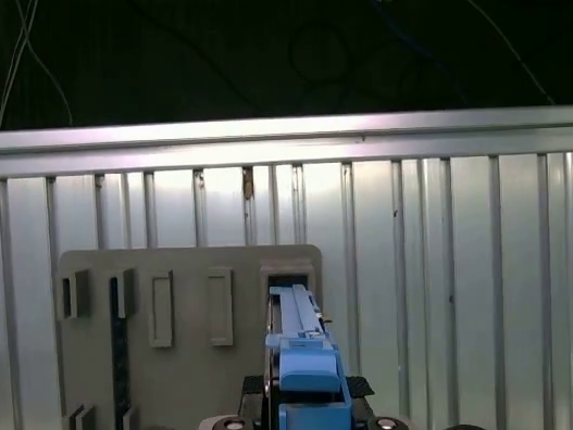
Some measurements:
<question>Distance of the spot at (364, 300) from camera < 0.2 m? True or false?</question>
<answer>False.</answer>
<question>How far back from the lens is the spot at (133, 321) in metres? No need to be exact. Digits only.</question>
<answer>0.34</answer>
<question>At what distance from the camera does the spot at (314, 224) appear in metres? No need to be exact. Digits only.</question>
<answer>0.35</answer>
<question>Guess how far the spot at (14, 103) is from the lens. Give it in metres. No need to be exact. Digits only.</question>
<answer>1.17</answer>
